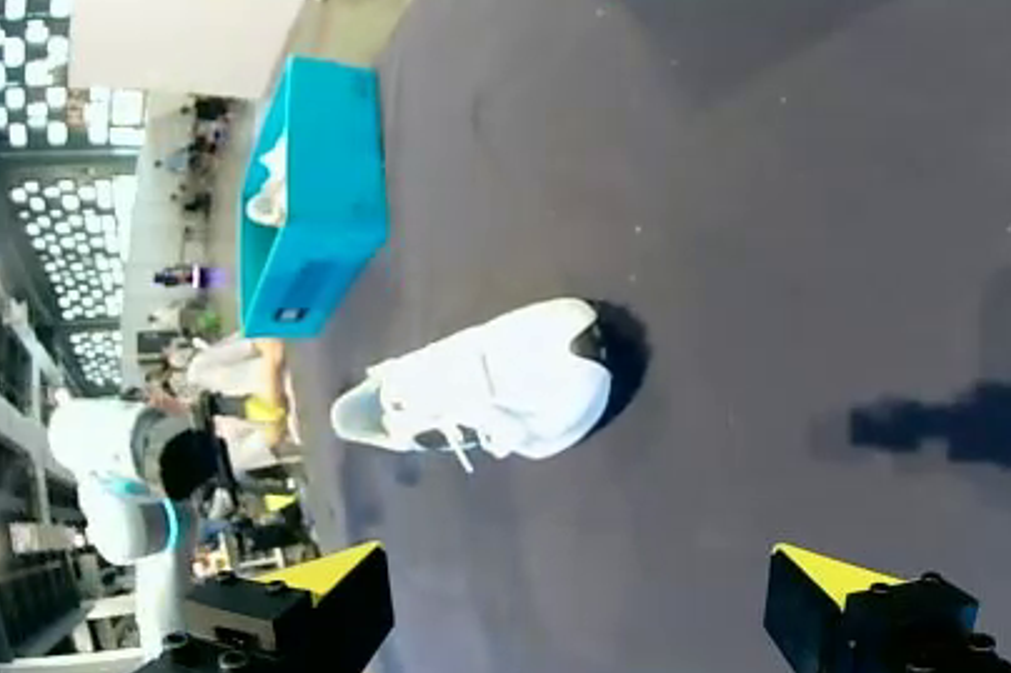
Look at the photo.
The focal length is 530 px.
Relative to the shoe located at 521,384, the teal box located at 299,271 in camera depth is farther.
If the shoe located at 521,384 were picked up and set down at the teal box located at 299,271, it would have traveled across the image to the left.
The way the shoe located at 521,384 must go, vertically in the frame, to land at the teal box located at 299,271 is up.
